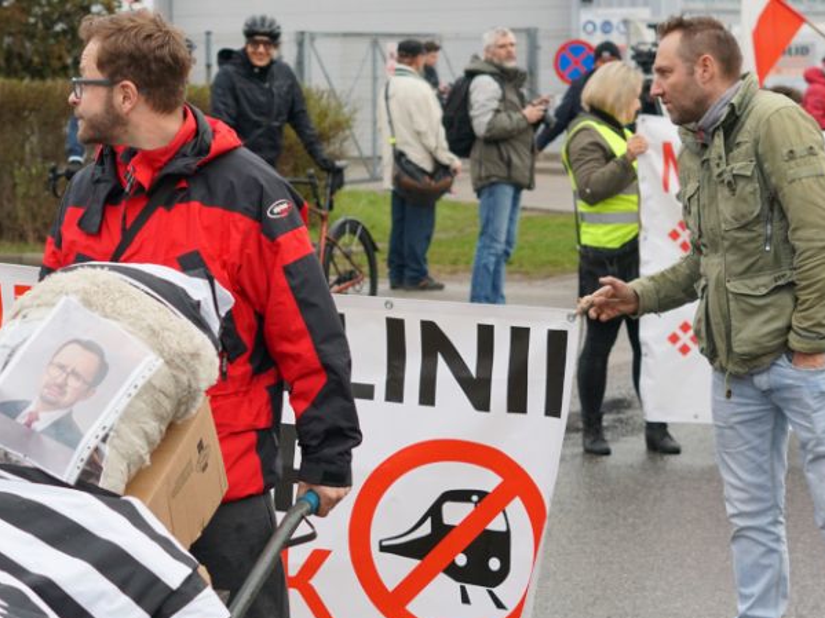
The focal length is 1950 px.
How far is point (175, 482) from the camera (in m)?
3.902
